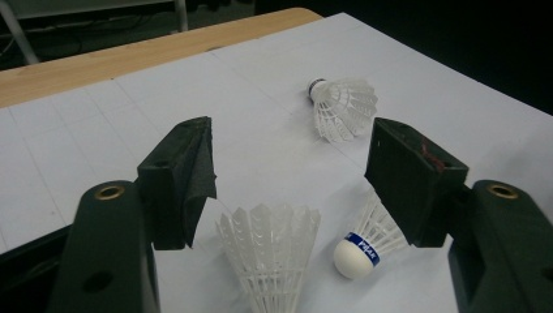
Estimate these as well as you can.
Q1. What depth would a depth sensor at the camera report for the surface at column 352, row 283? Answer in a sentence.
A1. The estimated depth of the surface at column 352, row 283 from the camera is 7.3 inches.

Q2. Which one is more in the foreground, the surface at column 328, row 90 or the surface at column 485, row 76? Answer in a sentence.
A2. Between the surface at column 328, row 90 and the surface at column 485, row 76, the one that comes first in depth is the surface at column 328, row 90.

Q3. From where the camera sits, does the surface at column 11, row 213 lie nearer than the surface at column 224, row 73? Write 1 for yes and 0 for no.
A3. 1

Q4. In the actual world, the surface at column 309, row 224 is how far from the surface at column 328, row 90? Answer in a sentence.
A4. The straight-line distance between the surface at column 309, row 224 and the surface at column 328, row 90 is 6.3 inches.

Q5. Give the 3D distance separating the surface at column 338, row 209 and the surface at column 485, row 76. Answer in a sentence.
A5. In the real scene, the surface at column 338, row 209 and the surface at column 485, row 76 are separated by 15.7 inches, point to point.

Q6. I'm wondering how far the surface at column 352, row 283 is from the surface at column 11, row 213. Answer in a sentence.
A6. The surface at column 11, row 213 and the surface at column 352, row 283 are 9.0 inches apart.

